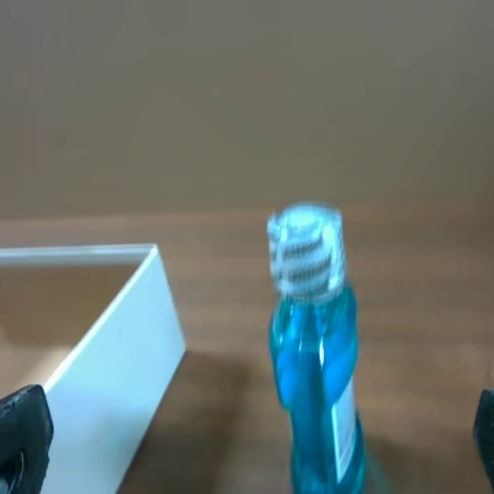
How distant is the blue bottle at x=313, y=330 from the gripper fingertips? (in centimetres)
8.6 cm.

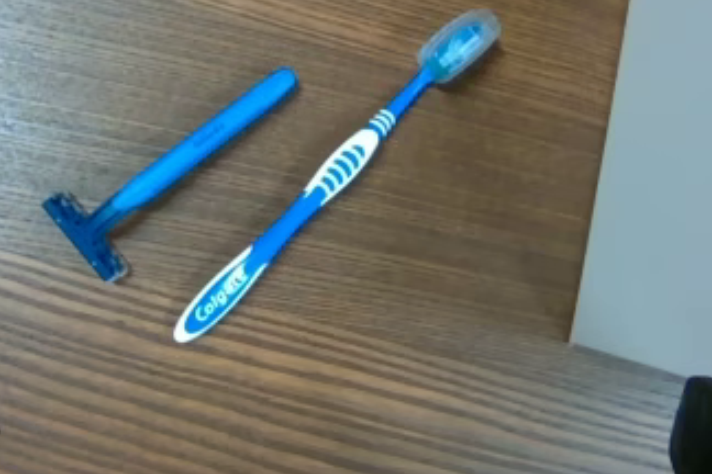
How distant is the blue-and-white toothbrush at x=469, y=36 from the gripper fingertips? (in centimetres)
23.3 cm.

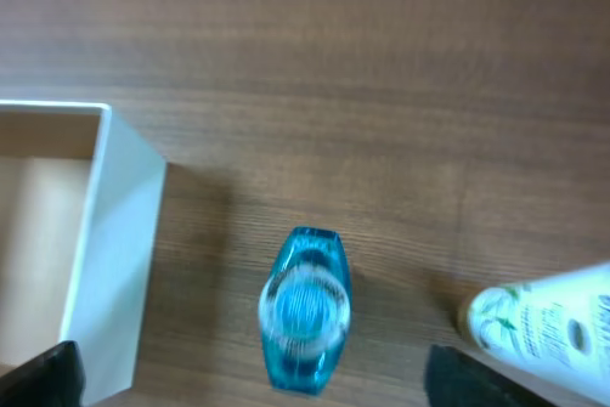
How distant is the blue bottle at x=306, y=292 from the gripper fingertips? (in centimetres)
4.2 cm.

